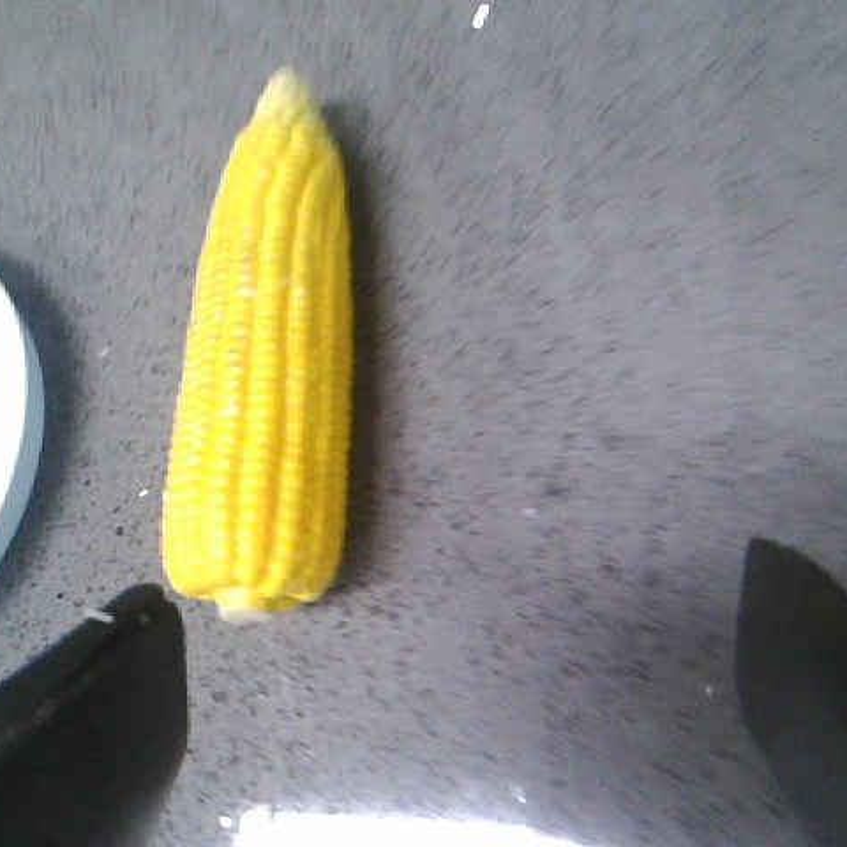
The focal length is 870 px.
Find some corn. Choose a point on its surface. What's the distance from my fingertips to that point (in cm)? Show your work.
Where the fingertips would meet: pixel (471, 641), depth ≈ 11.7 cm
Corn: pixel (253, 519), depth ≈ 22.5 cm
Forward = object depth - fingertip depth = 22.5 - 11.7 = 10.8 cm
Right of the fingertips ≈ -5.4 cm
Down from the fingertips ≈ -0.2 cm
Distance = √(forward² + right² + down²) = √(10.8² + (-5.4)² + (-0.2)²) = 12.1 cm
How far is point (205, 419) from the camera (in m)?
0.237
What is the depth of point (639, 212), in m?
0.279
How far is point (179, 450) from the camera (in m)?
0.240
